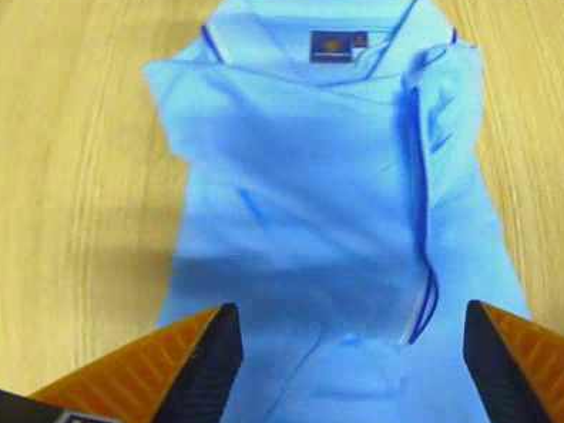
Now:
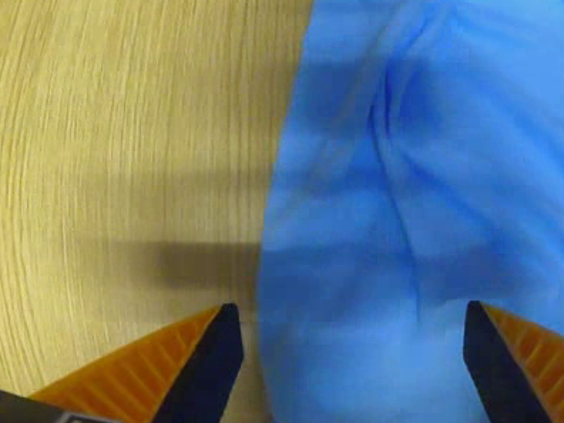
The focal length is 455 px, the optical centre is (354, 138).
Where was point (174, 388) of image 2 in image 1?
on the gripper
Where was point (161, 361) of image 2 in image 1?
on the gripper
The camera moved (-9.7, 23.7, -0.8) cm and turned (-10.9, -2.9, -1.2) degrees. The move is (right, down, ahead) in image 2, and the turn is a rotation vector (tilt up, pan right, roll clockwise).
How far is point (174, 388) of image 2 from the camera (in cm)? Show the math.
In image 1: it moves with the camera, so can't triangulate
Estimated depth ≈ 9.2 cm
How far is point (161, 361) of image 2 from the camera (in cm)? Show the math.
In image 1: it moves with the camera, so can't triangulate
Estimated depth ≈ 10.5 cm
